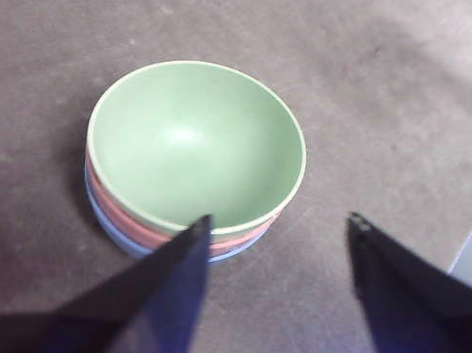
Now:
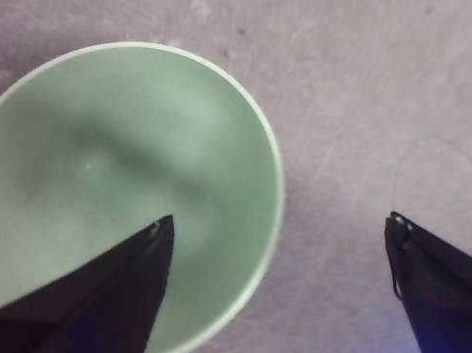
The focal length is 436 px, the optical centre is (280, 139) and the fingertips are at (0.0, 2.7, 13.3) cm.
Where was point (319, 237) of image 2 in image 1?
[288, 265]
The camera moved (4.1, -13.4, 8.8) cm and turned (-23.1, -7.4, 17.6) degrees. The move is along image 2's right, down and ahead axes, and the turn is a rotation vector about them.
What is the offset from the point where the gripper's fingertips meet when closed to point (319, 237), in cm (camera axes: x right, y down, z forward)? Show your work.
Match in image 1: (288, 265)
Lens distortion: small
With the camera's turn undone = (288, 265) rotated by (23.1, 7.4, -17.6) degrees = (354, 72)
Parallax in y = 72 − 237 = -165 px
Pixels from centre = 72 − 139 = -67 px
Depth = (focal length × move down − pixels from centre × move ahead) ÷ parallax = (436 × (-13.4) − (-67) × 8.8) ÷ (-165) = (-5842.4 − (-589.6)) ÷ (-165) = -5252.8 ÷ (-165) = 31.8 cm
Right of the camera = (x − centre x) × depth ÷ focal length = (319 − 280) × 31.8 ÷ 436 = 2.8 cm
Down from the camera = (y − centre y) × depth ÷ focal length = (237 − 139) × 31.8 ÷ 436 = 7.1 cm
Offset = (right, down, depth) − fingertips = (2.8, 7.1, 31.8) − (0.0, 2.7, 13.3) = (2.8, 4.4, 18.5) cm
Is that point where the fingertips would close? no
